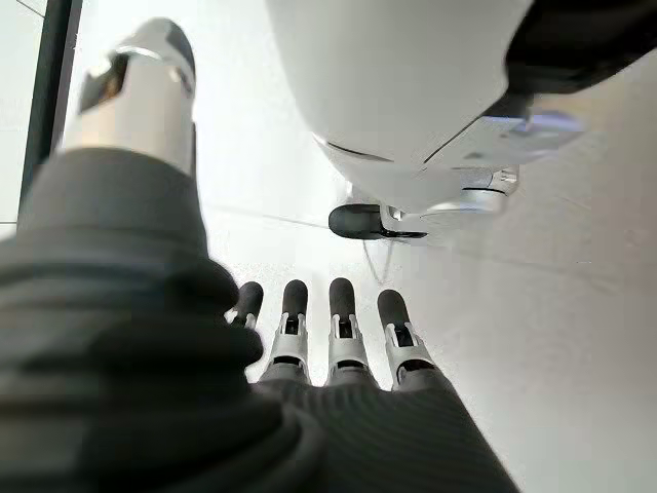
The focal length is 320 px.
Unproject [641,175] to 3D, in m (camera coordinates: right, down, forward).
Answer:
(0.592, -0.094, 0.585)

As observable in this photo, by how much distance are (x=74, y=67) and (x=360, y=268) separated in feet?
2.216

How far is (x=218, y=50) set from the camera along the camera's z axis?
65.4 centimetres

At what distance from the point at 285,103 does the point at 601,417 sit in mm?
863

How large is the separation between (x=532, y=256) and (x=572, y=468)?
1.408 ft

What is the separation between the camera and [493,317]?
25.10 inches

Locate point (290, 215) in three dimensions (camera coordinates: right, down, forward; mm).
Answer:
(-35, -27, 660)

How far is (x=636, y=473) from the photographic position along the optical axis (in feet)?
2.097

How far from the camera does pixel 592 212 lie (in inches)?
23.65

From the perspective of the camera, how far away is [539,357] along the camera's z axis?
24.99 inches

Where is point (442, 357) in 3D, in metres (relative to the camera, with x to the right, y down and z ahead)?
(0.271, 0.259, 0.653)

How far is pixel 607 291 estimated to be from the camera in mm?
612

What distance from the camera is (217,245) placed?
675 millimetres

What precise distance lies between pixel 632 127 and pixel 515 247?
0.916 ft

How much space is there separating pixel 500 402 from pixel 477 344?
0.120 m

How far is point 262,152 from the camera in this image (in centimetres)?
65.9

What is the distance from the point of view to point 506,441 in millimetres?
650

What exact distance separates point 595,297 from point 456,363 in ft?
0.918
